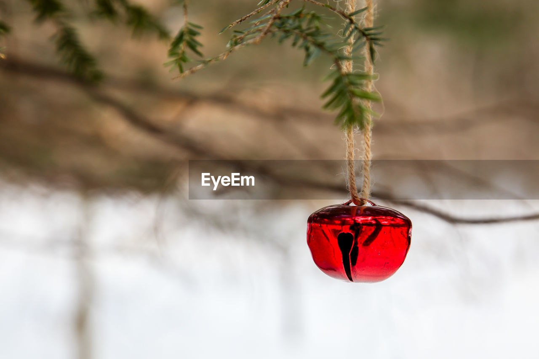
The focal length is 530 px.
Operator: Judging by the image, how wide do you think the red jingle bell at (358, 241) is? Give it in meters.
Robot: A gripper closing on the red jingle bell at (358, 241) needs an opening of about 0.039 m.
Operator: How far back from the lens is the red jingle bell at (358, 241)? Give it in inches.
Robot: Looking through the camera, the red jingle bell at (358, 241) is about 7.9 in away.
